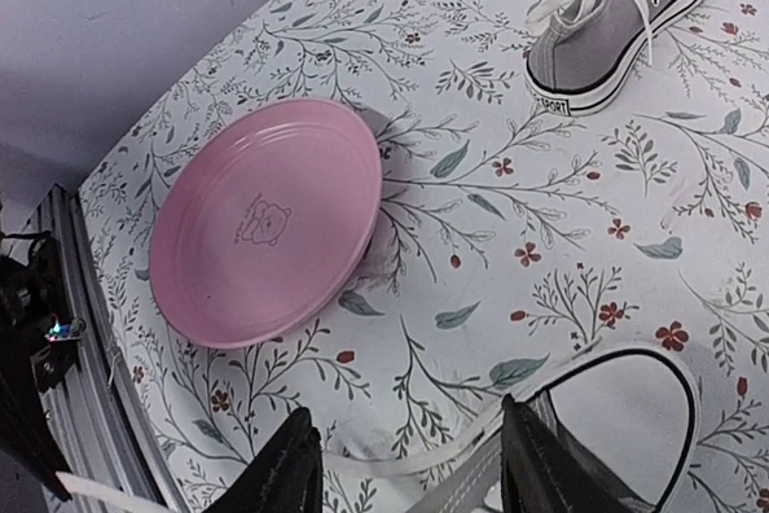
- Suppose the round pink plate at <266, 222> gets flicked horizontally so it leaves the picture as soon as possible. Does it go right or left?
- Left
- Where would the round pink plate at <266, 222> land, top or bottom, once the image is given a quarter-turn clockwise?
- Top
